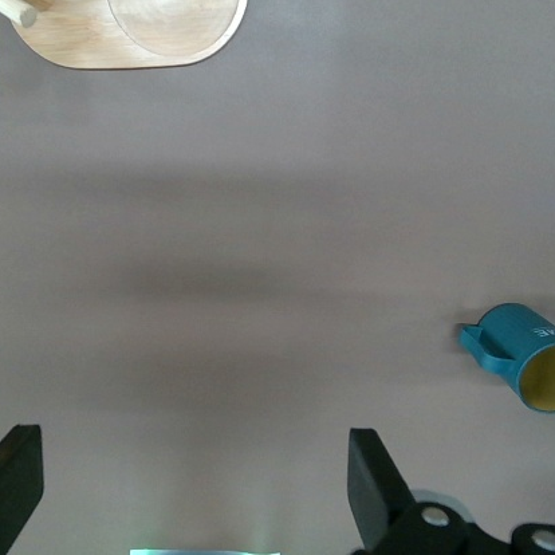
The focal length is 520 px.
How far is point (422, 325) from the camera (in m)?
0.578
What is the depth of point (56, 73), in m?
0.484
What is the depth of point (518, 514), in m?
0.667
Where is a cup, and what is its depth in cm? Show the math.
Pixel: (514, 343)
Endpoints: (509, 384), (551, 323)
Apparent span = sqrt((551 - 509)^2 + (384 - 323)^2) = 74 px
True span ≈ 7.6 cm
Distance from the camera = focal length * true span / apparent span = 520 * 7.6 / 74 = 53.4 cm
